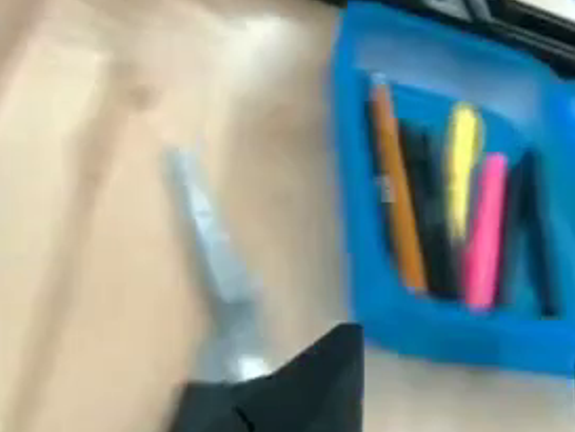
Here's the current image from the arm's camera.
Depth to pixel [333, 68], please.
Pixel [333, 68] is at a depth of 14.1 inches.
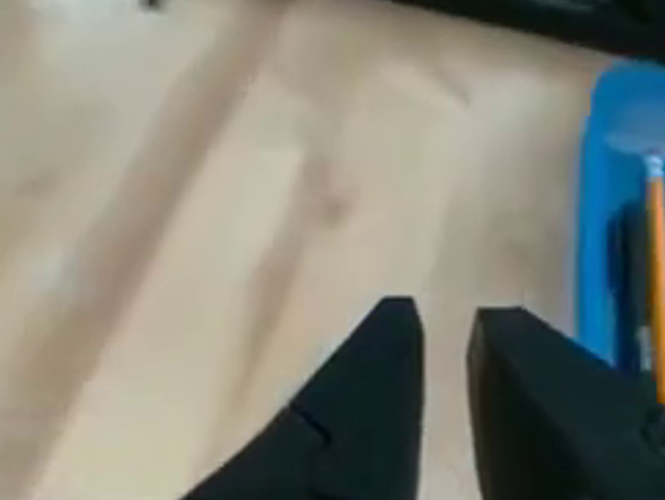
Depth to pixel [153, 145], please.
Pixel [153, 145] is at a depth of 13.6 inches.
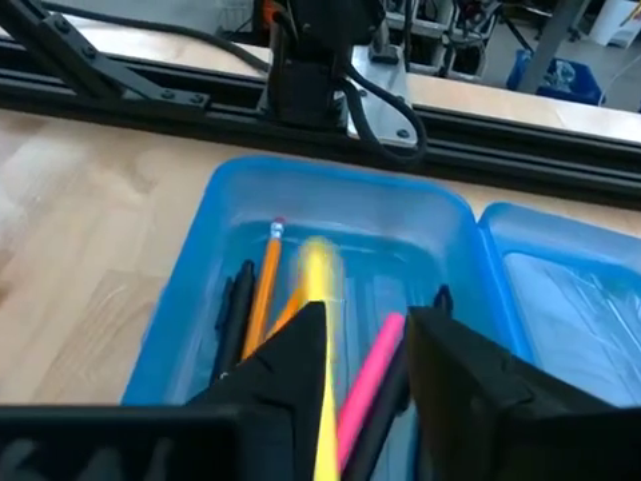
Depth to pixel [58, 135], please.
Pixel [58, 135] is at a depth of 11.3 inches.
